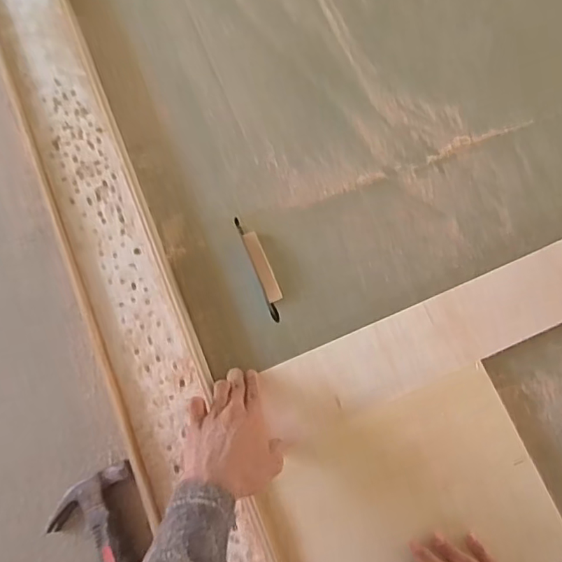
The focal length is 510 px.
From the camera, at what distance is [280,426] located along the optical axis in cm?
60.7

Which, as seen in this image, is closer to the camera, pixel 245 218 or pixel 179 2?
pixel 245 218

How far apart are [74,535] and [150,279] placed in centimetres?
31.2

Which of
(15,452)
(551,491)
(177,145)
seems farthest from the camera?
(177,145)

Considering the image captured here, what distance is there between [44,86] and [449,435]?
71.5cm

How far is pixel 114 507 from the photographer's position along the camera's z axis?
60.3 centimetres

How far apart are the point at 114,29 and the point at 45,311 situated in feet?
1.394

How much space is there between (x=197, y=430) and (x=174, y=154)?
39.6cm

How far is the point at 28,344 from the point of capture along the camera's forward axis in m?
0.708

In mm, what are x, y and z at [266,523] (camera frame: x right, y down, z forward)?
(-12, 275, 563)

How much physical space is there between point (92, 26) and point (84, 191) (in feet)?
0.872

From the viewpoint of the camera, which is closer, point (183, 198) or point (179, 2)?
point (183, 198)

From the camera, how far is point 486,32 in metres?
0.754

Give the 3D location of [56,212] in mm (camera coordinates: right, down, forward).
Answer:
(-274, -80, 742)

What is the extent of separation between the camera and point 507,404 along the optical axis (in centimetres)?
57.6

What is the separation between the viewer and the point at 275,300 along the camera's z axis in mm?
675

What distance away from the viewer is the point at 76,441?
65.7cm

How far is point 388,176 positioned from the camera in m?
0.709

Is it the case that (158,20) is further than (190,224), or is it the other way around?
(158,20)

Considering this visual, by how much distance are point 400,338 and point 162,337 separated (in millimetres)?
296

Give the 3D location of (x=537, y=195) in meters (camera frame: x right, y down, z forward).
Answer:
(0.353, -0.117, 0.656)

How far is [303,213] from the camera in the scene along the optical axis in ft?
2.335

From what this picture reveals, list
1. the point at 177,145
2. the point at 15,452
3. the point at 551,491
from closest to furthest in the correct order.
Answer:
the point at 551,491
the point at 15,452
the point at 177,145
